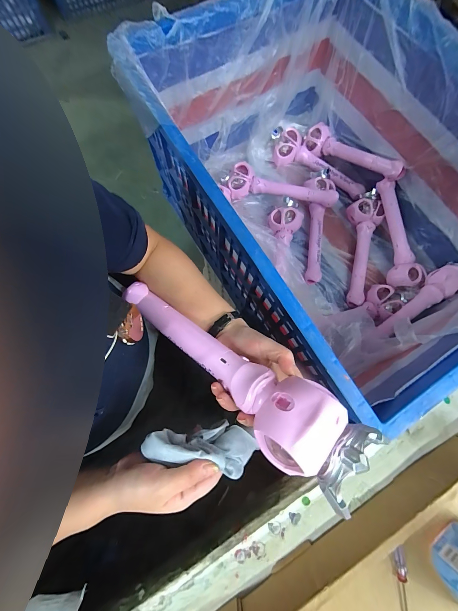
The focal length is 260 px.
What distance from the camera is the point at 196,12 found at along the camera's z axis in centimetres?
49.9

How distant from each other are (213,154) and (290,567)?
3.149 ft

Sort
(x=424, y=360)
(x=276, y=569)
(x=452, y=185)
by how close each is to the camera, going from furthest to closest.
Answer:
(x=452, y=185), (x=424, y=360), (x=276, y=569)

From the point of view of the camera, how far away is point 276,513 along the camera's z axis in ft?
1.09

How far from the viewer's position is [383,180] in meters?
0.74

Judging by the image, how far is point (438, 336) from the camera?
47.2cm

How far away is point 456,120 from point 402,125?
0.13 m

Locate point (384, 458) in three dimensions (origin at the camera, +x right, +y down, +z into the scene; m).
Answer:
(0.208, 0.204, 0.349)

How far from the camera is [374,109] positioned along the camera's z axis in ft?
2.30

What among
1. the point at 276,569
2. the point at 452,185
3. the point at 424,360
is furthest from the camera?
the point at 452,185

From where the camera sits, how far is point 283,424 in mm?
226

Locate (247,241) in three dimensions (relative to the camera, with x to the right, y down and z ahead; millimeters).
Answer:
(28, -97, 397)

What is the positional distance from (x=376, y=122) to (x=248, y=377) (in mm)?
817

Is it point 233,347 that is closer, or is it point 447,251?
point 233,347

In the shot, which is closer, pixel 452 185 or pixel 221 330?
pixel 221 330

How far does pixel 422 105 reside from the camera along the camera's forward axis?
1.953 ft

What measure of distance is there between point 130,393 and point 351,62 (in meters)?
0.93

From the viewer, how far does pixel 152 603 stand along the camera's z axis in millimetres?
313

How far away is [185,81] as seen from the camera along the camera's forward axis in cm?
60.0

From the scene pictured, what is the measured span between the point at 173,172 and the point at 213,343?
48.0 centimetres

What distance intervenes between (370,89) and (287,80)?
216 millimetres

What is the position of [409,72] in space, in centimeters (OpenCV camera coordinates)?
(41.4, -53.3, 60.0)

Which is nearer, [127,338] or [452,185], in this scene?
[127,338]
